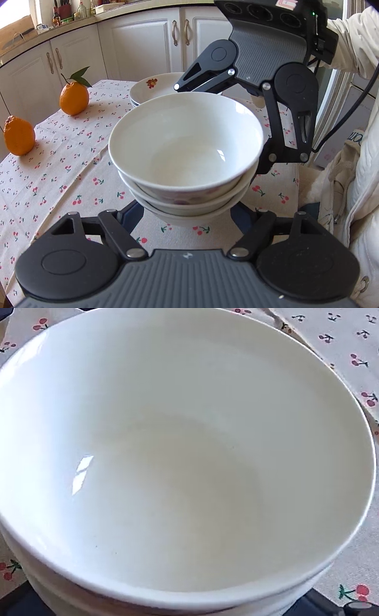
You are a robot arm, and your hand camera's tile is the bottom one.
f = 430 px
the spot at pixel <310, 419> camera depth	5.3 inches
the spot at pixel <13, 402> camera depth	4.5 inches
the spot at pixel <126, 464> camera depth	5.6 inches
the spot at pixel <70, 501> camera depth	5.1 inches
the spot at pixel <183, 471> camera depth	5.7 inches
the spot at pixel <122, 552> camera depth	4.9 inches
